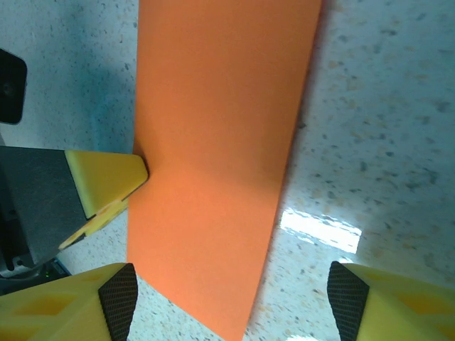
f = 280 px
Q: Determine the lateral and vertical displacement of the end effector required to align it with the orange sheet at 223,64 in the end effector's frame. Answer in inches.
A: To line the gripper up with the orange sheet at 223,64 in its own frame, it should move 0.2 inches to the left and 2.4 inches up.
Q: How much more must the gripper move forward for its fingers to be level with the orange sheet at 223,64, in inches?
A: Along where the gripper points, the separation between its tips and the orange sheet at 223,64 is 2.4 inches.
